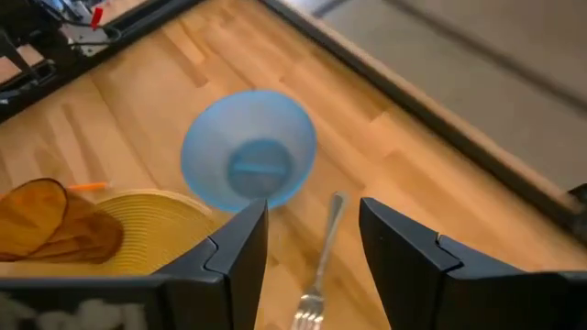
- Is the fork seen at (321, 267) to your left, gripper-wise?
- Nope
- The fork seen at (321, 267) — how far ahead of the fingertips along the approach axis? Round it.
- 8in
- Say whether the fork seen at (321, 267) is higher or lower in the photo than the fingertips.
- Lower
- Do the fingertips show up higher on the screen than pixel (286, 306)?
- Yep
